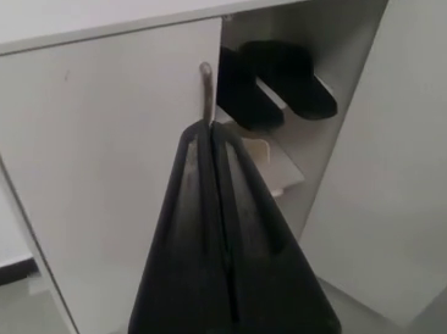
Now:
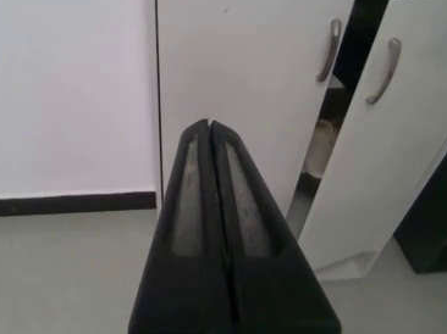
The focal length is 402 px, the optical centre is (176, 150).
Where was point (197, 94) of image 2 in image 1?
[60, 172]
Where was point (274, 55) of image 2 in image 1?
[142, 112]
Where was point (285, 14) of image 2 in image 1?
[142, 67]
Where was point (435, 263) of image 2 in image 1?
hidden
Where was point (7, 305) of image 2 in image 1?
out of view
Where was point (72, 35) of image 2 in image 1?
out of view
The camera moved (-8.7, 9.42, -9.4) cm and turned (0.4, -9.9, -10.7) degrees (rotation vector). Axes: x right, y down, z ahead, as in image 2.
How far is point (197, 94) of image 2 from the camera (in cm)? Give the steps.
Same point in image 1: (60, 172)
Lens distortion: small
With the camera's turn undone = (60, 172) rotated by (-0.4, 9.9, 10.7) degrees = (130, 159)
Parallax in x = 130 - 197 = -67 px
Pixels from centre = 130 - 176 = -46 px
Depth = (focal length * move right - pixels from centre * move ahead) / parallax = (402 * (-8.7) - (-46) * (-9.4)) / (-67) = (-3497.4 - 432.4) / (-67) = -3929.8 / (-67) = 58.7 cm
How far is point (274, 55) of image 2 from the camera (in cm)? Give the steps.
Same point in image 1: (142, 112)
Lens distortion: small
With the camera's turn undone = (142, 112) rotated by (-0.4, 9.9, 10.7) degrees = (219, 116)
Parallax in y = 116 - 55 = 61 px
Pixels from centre = 116 - 150 = -34 px
Depth = (focal length * move down - pixels from centre * move ahead) / parallax = (402 * 9.42 - (-34) * (-9.4)) / 61 = (3786.84 - 319.6) / 61 = 3467.24 / 61 = 56.8 cm
